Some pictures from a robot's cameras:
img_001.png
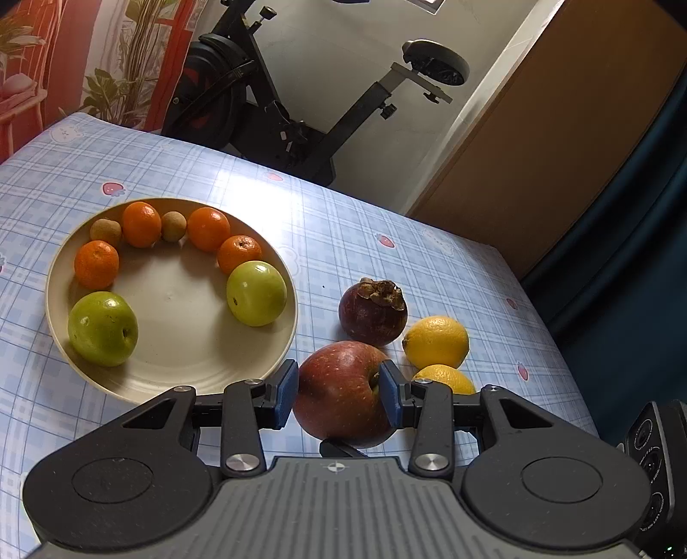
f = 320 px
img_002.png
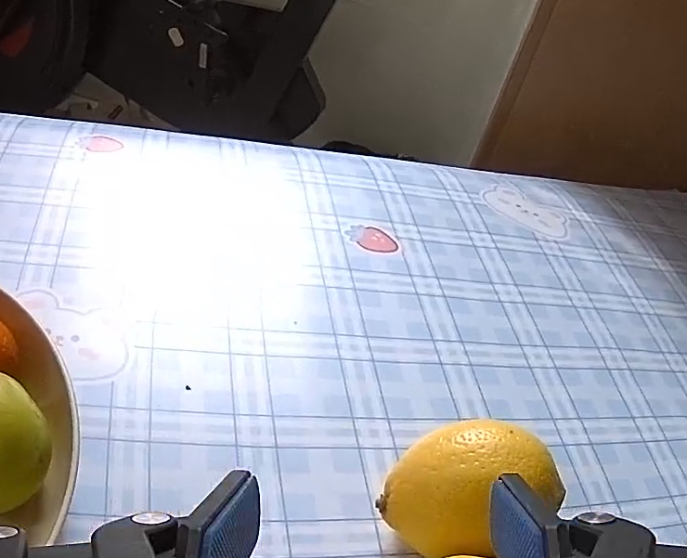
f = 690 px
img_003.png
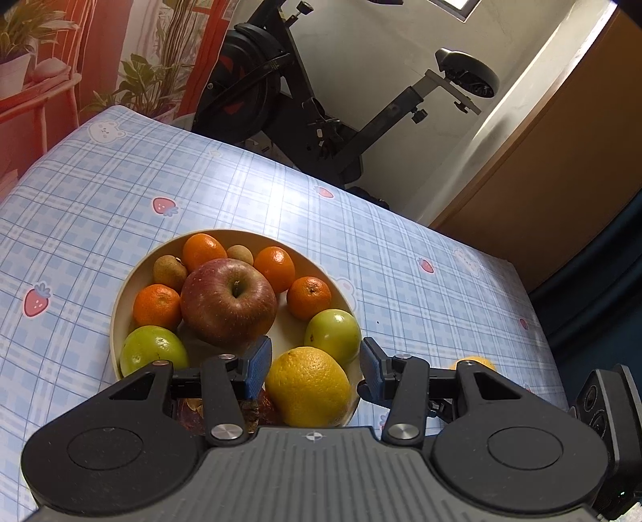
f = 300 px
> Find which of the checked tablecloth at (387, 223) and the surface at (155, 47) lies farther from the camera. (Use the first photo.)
the surface at (155, 47)
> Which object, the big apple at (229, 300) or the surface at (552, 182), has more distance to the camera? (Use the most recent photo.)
the surface at (552, 182)
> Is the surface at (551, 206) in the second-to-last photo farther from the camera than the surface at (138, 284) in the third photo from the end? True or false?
true
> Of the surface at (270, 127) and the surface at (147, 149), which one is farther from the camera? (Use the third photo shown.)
the surface at (270, 127)
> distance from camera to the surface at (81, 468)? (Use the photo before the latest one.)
23.9 centimeters
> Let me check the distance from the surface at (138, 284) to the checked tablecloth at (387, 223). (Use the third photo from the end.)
36.1 centimeters
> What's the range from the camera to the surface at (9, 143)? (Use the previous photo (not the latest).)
38.9 centimeters
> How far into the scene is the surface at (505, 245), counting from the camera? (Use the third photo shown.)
60.2 centimeters
